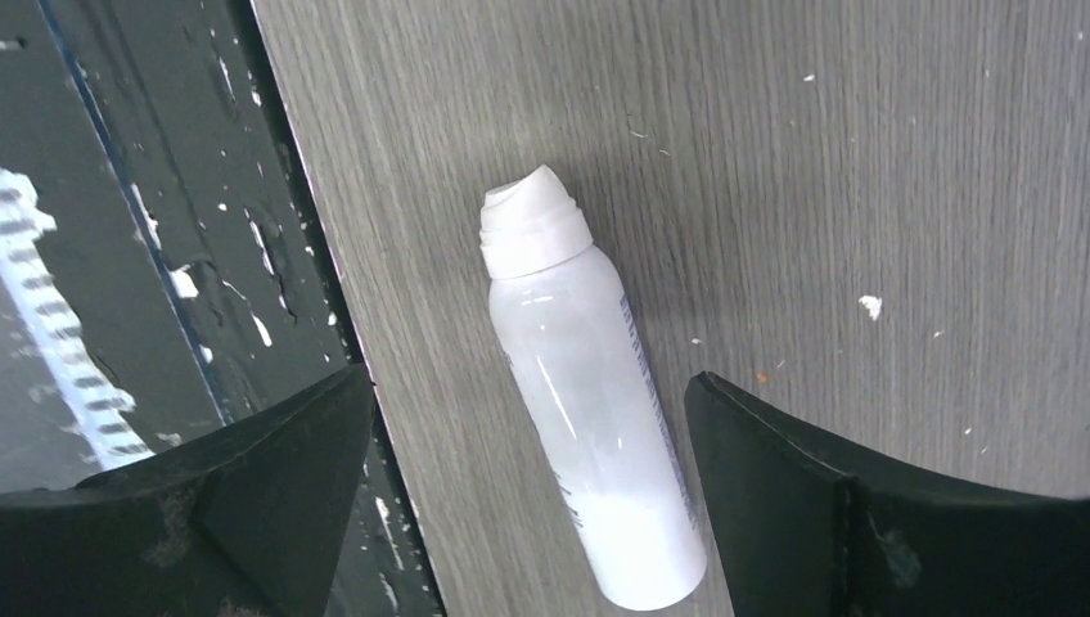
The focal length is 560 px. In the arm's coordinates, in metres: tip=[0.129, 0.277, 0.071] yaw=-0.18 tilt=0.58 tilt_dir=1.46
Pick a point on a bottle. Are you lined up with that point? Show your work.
Bottle: pixel (558, 302)
Spot straight below the gripper: (531, 354)
Offset right in the image ≈ 0.008 m
Offset up in the image ≈ 0.017 m
Image right, in the arm's axes = (cos(yaw), sin(yaw)) = (cos(-0.18), sin(-0.18)) = (0.984, -0.179)
Image up, in the arm's axes = (-sin(yaw), cos(yaw)) = (0.179, 0.984)
Move = offset right × image right + offset up × image up = 0.008 × (0.984, -0.179) + 0.017 × (0.179, 0.984) = (0.011, 0.015) m
Target = tip + move = (0.129, 0.277) + (0.011, 0.015) = (0.140, 0.292) m
Length of the move = √(0.011² + 0.015²) = 0.019 m
Lined up (within 0.02 m)? 0.019 < 0.02, so yes
